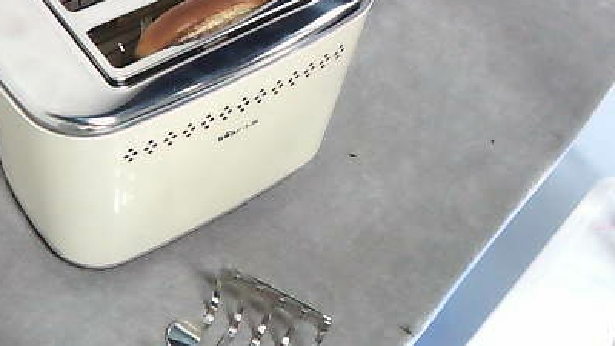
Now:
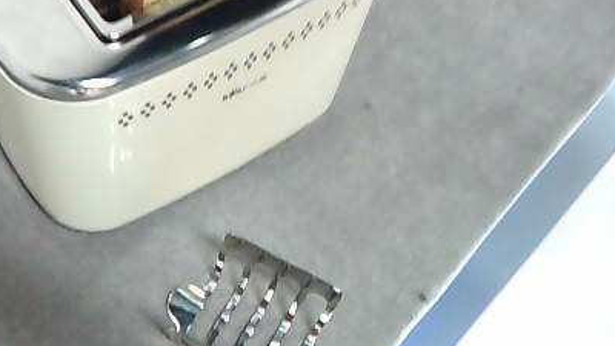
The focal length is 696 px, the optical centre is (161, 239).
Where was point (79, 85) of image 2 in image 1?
[88, 122]
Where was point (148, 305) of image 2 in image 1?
[148, 337]
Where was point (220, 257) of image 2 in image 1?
[215, 294]
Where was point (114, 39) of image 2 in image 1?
[121, 82]
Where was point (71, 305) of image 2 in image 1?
[75, 337]
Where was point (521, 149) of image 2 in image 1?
[497, 194]
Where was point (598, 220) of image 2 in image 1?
[572, 259]
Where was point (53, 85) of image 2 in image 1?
[65, 122]
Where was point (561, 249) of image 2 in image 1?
[538, 285]
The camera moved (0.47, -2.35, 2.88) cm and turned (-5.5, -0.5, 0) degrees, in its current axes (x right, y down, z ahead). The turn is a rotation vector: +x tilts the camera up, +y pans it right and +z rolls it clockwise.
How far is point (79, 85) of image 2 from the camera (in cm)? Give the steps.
Match in image 1: (88, 122)
Lens distortion: small
Corrected for the turn = (88, 122) rotated by (5.5, 0.5, 0) degrees = (93, 52)
Parallax in y = 52 - 85 = -33 px
Pixels from centre = 52 - 239 = -187 px
Depth = (focal length * move down - pixels from centre * move ahead) / parallax = (696 * (-2.35) - (-187) * 2.88) / (-33) = (-1635.6 - (-538.56)) / (-33) = -1097.04 / (-33) = 33.2 cm
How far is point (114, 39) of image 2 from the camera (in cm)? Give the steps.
Match in image 1: (121, 82)
Lens distortion: small
Corrected for the turn = (121, 82) rotated by (5.5, 0.5, 0) degrees = (126, 10)
Parallax in y = 10 - 39 = -29 px
Pixels from centre = 10 - 239 = -229 px
Depth = (focal length * move down - pixels from centre * move ahead) / parallax = (696 * (-2.35) - (-229) * 2.88) / (-29) = (-1635.6 - (-659.52)) / (-29) = -976.08 / (-29) = 33.7 cm
